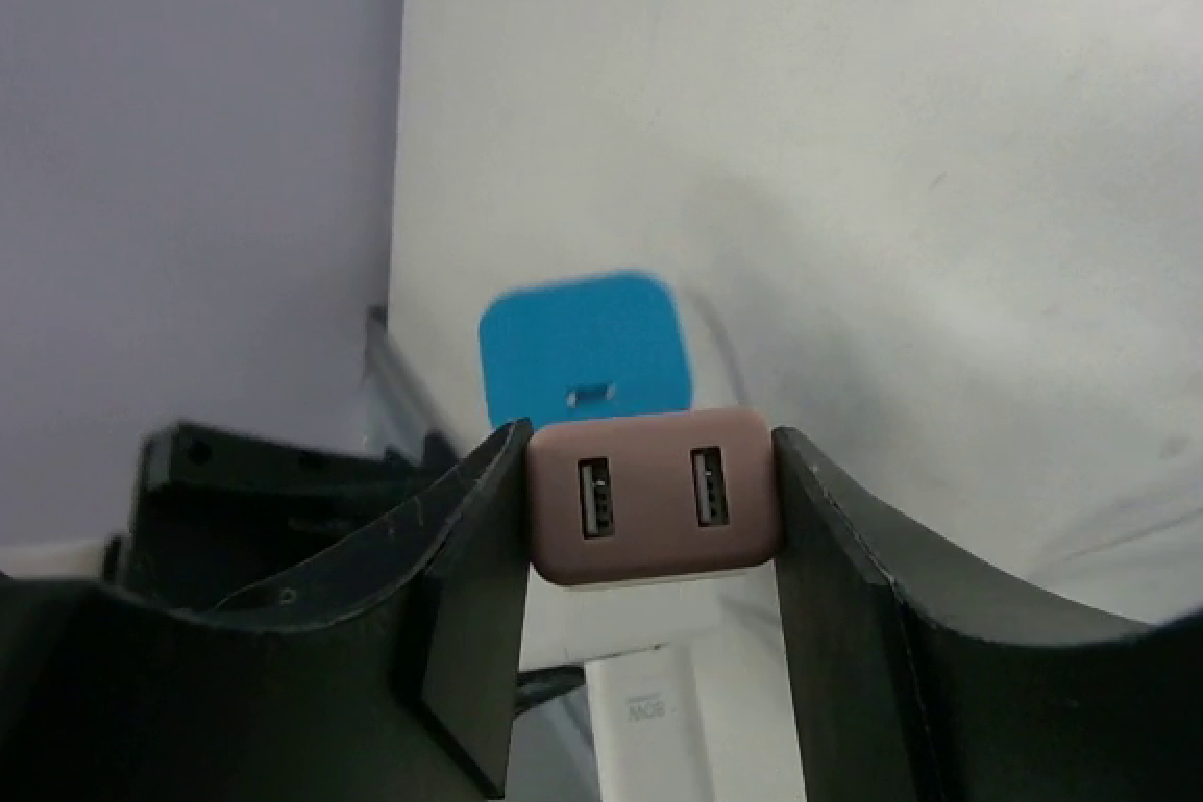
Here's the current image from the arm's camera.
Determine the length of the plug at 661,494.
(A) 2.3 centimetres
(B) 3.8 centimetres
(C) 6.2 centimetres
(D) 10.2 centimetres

B

